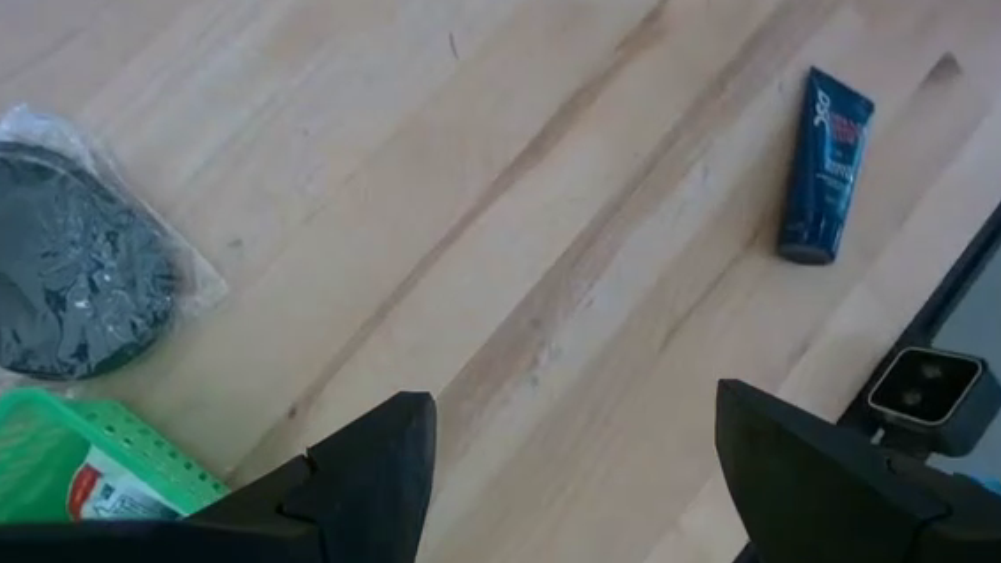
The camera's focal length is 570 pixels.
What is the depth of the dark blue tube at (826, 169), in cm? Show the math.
True span ~ 3.3 cm
Opposite edges: (792, 163), (857, 175)
Span in pixels = sqrt((857 - 792)**2 + (175 - 163)**2) = 66 px
Depth = focal length * true span / span in pixels = 570 * 3.3 / 66 = 28.5 cm
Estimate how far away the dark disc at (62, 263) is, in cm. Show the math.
True span ~ 8.8 cm
Opposite edges: (62, 154), (62, 379)
Span in pixels = 379 - 154 = 225 px
Depth = focal length * true span / span in pixels = 570 * 8.8 / 225 = 22.3 cm
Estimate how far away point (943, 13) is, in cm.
32.9
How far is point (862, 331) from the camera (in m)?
0.32
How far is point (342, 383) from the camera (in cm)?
25.4
